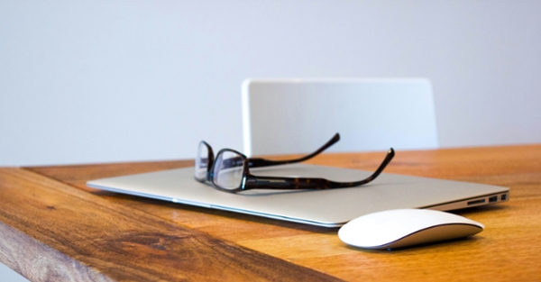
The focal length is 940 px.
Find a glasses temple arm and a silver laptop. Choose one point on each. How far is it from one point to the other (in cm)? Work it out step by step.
Glasses temple arm: at (314, 182), depth ≈ 82.8 cm
Silver laptop: at (310, 200), depth ≈ 78.0 cm
Difference across the image ≈ 1.4 cm
Depth difference = 82.8 - 78.0 = 4.8 cm
Straight-line distance = √(difference across the image² + depth difference²) = √(1.4² + 4.8²) = 5.0 cm
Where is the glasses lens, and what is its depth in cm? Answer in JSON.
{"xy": [228, 170], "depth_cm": 84.8}
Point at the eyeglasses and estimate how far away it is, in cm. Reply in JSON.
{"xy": [244, 180], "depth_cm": 80.8}
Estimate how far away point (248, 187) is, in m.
0.807
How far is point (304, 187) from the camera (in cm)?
82.4
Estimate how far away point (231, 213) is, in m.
0.794
